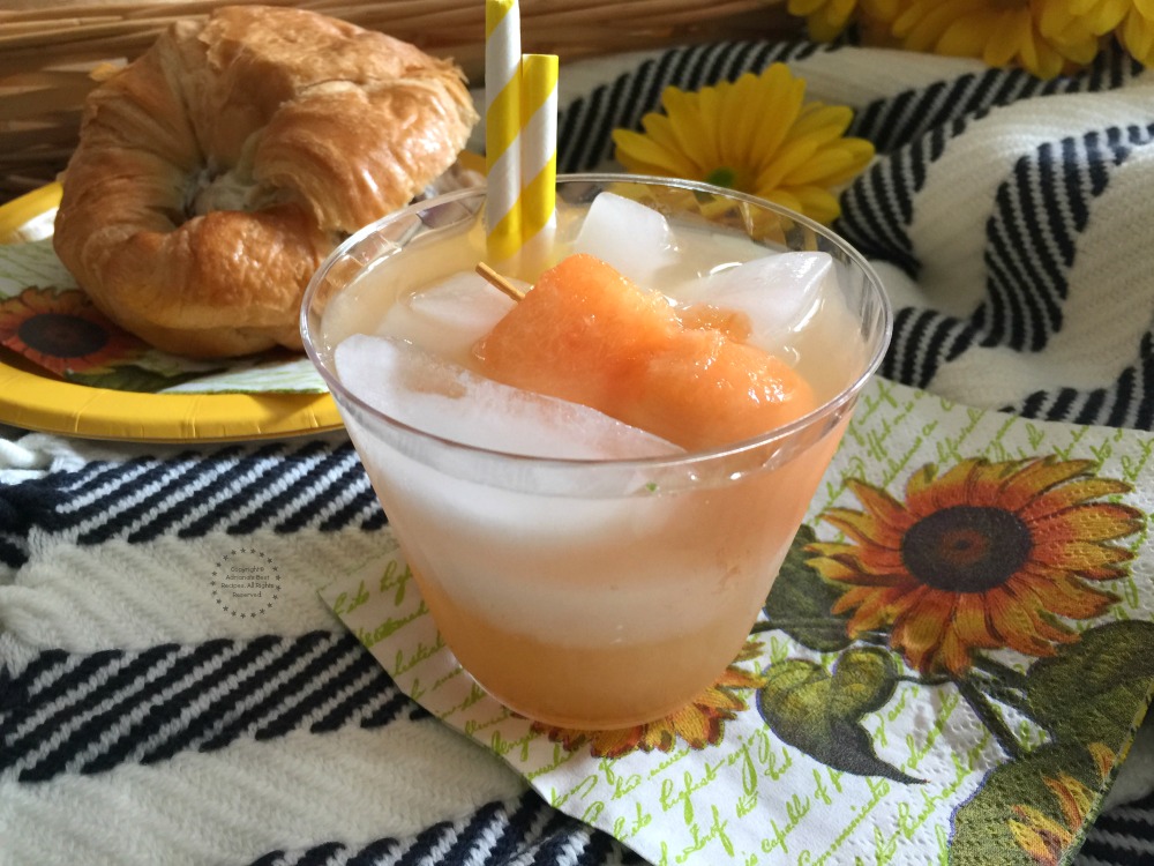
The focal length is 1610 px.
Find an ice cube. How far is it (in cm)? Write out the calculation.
Location: (480, 407)
Endpoints: (335, 358), (677, 452)
Size in the image = sqrt((677 - 335)**2 + (452 - 358)**2) = 355 px
Physical size ~ 5.3 cm
Distance from the camera = focal length * physical size / size in the image = 1610 * 5.3 / 355 = 24.0 cm
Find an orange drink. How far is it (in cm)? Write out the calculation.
Location: (597, 425)
Endpoints: (449, 647), (749, 199)
Size in the image = sqrt((749 - 449)**2 + (647 - 199)**2) = 539 px
Physical size ~ 8.4 cm
Distance from the camera = focal length * physical size / size in the image = 1610 * 8.4 / 539 = 25.1 cm
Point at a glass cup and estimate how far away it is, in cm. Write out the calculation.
Location: (597, 530)
Endpoints: (481, 188), (666, 710)
Size in the image = sqrt((666 - 481)**2 + (710 - 188)**2) = 554 px
Physical size ~ 8.7 cm
Distance from the camera = focal length * physical size / size in the image = 1610 * 8.7 / 554 = 25.3 cm
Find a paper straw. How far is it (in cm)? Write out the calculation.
Location: (538, 151)
Endpoints: (538, 258), (540, 54)
Size in the image = sqrt((540 - 538)**2 + (258 - 54)**2) = 204 px
Physical size ~ 3.4 cm
Distance from the camera = focal length * physical size / size in the image = 1610 * 3.4 / 204 = 26.8 cm
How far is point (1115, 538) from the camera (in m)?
0.300
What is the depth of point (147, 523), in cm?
31.1
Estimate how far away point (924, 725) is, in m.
0.273
